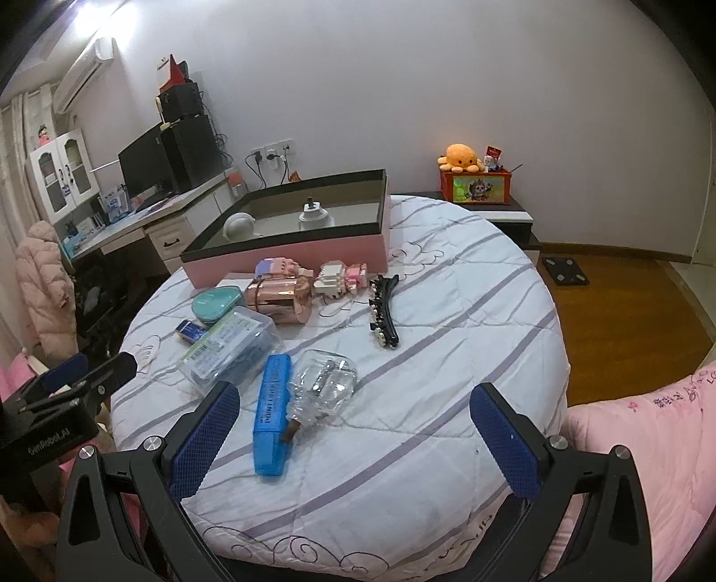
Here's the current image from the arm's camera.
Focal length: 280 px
Input: If the black hair clip and the orange plush swapped places, would the black hair clip end up farther from the camera than it is now?
Output: yes
Input: Claim one: the orange plush is bigger than the rose-gold cylinder at (284,300). Claim two: the rose-gold cylinder at (284,300) is bigger than the orange plush. Which claim is false, claim one or claim two?
Output: claim two
Input: Does `assert z(the orange plush) >= z(the black hair clip)` pass, with z the distance along the camera's optical axis?
Output: yes
Input: If both were equally far from the lens, would the rose-gold cylinder at (284,300) block less of the view behind it than the orange plush?
Output: yes
Input: Treating the image as a 2D array with row 0 at the bottom, is the orange plush in a lower-numbered row than the rose-gold cylinder at (284,300)?
Output: no
Input: Rotate the picture 90 degrees clockwise. Does the rose-gold cylinder at (284,300) end up below or above the orange plush?
Output: above
